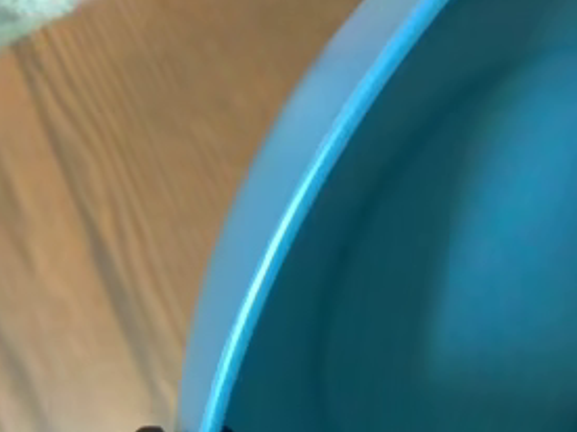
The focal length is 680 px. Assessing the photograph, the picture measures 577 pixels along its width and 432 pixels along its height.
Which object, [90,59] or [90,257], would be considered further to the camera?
[90,59]

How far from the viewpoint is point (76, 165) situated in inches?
13.92

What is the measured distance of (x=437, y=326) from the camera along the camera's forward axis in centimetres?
13.9

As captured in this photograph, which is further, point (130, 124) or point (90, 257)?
point (130, 124)

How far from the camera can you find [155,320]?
1.055 feet

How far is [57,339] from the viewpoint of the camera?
1.052 feet

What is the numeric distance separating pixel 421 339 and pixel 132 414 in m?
0.206

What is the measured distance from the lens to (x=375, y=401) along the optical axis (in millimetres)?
136

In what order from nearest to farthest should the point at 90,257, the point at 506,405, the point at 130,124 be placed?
the point at 506,405 → the point at 90,257 → the point at 130,124

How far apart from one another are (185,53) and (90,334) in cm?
16.3

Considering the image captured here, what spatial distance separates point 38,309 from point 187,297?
76mm

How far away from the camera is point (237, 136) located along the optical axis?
35.4 cm

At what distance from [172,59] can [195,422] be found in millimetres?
323

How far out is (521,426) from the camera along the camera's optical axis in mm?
154

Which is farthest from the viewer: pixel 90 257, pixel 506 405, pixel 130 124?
pixel 130 124

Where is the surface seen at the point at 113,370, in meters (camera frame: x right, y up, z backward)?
(-0.083, -0.074, -0.314)

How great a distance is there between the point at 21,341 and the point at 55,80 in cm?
15.0

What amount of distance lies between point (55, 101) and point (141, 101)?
0.050 m

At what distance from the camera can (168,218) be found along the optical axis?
0.340 metres

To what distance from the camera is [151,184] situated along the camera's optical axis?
347mm

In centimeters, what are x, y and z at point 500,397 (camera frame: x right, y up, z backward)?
(4.4, -3.8, -15.0)

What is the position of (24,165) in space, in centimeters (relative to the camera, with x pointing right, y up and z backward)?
(-14.5, 2.8, -35.6)
